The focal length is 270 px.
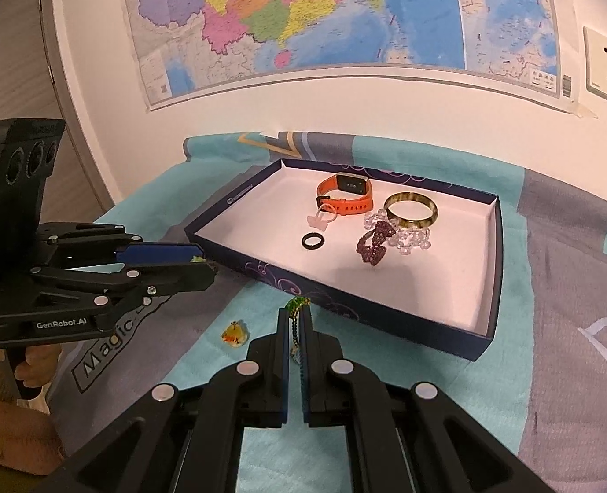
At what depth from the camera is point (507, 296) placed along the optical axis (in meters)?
0.182

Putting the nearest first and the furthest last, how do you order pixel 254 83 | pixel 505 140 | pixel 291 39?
pixel 505 140, pixel 291 39, pixel 254 83

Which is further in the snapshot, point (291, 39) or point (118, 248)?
point (291, 39)

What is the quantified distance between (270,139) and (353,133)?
15.4 centimetres

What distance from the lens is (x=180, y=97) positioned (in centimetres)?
53.8

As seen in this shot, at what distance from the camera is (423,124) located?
0.321 meters

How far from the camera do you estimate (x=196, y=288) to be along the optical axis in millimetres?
151

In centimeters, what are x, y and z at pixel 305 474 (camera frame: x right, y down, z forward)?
(0.3, 13.2, 11.5)

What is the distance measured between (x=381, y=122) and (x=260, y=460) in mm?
411

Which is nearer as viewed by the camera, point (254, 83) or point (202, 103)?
point (254, 83)

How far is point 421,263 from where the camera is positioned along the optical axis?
228 mm

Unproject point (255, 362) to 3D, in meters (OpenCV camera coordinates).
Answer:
(-0.015, 0.037, 0.080)

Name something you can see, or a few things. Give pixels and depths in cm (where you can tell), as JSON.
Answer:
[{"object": "amber pendant", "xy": [235, 334], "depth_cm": 19.3}, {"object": "dark blue tray", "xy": [492, 262], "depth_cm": 20.0}, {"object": "green bead chain", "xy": [296, 304]}]

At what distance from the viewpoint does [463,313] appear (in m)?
0.181

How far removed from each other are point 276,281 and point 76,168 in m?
1.411

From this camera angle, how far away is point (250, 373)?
74mm

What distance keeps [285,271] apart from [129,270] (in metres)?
0.115

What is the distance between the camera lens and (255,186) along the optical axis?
35.2cm
